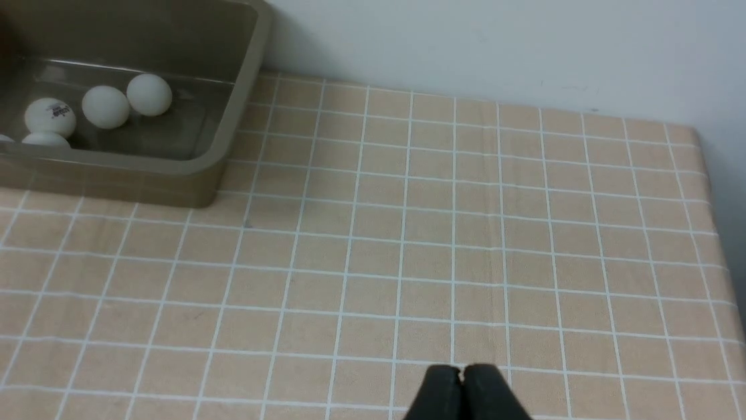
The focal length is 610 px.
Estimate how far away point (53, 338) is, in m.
0.474
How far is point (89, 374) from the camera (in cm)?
46.2
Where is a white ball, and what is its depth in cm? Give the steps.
Pixel: (150, 94)
Edges: (134, 109), (163, 80)
Size in pixels = sqrt((163 - 134)**2 + (109 - 80)**2) = 41 px
True size ~ 3.9 cm
Depth = focal length * true size / size in pixels = 610 * 3.9 / 41 = 58.0 cm
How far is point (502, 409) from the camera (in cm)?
9.5
